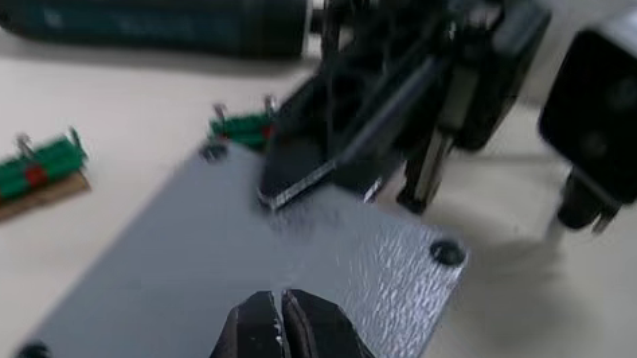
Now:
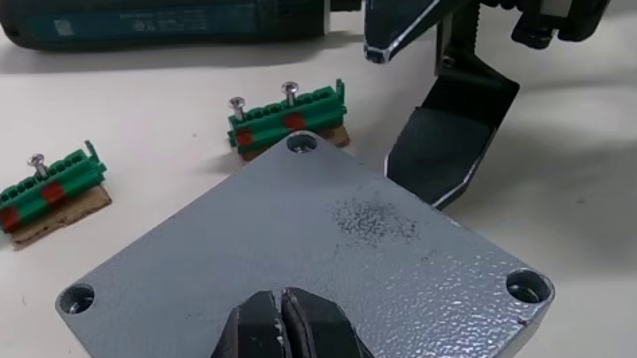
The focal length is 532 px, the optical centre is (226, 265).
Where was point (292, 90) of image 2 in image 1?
[270, 102]
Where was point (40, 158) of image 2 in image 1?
[26, 138]
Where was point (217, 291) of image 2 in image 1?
[200, 267]
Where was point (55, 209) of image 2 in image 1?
[36, 190]
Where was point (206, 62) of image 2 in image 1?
[188, 68]
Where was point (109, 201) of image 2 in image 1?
[88, 187]
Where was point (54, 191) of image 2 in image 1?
[36, 173]
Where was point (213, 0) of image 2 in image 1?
[201, 12]
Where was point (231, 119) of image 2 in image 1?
[212, 123]
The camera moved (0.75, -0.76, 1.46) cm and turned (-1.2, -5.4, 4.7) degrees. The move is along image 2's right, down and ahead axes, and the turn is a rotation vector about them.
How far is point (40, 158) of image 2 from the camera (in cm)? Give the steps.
In image 1: (26, 138)
Lens distortion: small
With the camera's turn undone = (26, 138) rotated by (1.2, 5.4, -4.7) degrees = (71, 145)
Parallax in x = 71 - 40 = 31 px
Pixels from centre = 71 - 226 = -155 px
Depth = (focal length * move right - pixels from centre * move ahead) / parallax = (532 * 0.75 - (-155) * 1.46) / 31 = (399 - (-226.3)) / 31 = 625.3 / 31 = 20.2 cm
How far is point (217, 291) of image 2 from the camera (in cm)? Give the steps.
In image 1: (200, 267)
Lens distortion: small
With the camera's turn undone = (200, 267) rotated by (1.2, 5.4, -4.7) degrees = (250, 256)
Parallax in y = 256 - 291 = -35 px
Pixels from centre = 256 - 265 = -9 px
Depth = (focal length * move down - pixels from centre * move ahead) / parallax = (532 * (-0.76) - (-9) * 1.46) / (-35) = (-404.32 - (-13.14)) / (-35) = -391.18 / (-35) = 11.2 cm
